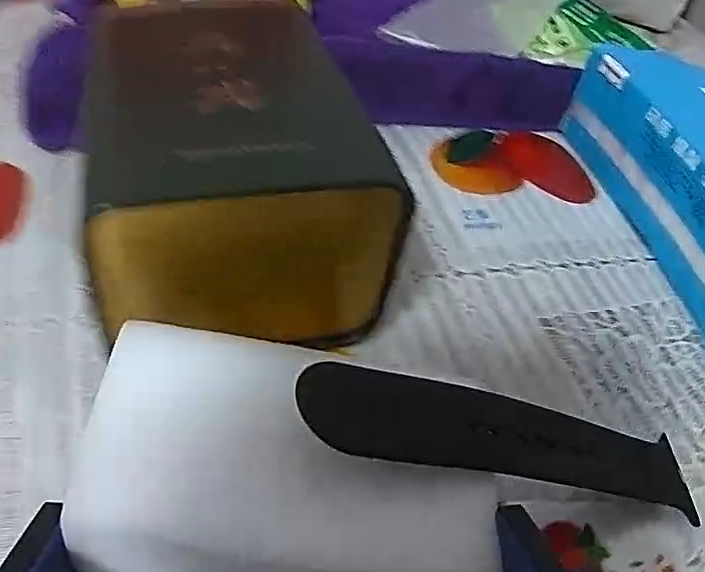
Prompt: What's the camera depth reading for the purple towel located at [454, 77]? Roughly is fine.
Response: 26 centimetres

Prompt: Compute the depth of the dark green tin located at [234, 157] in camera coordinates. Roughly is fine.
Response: 14 centimetres

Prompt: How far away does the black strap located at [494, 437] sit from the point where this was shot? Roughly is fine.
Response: 12 centimetres

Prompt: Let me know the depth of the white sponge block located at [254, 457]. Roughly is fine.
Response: 11 centimetres

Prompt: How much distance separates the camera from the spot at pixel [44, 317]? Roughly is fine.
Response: 17 centimetres

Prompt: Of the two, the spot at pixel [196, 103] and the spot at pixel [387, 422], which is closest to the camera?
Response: the spot at pixel [387, 422]

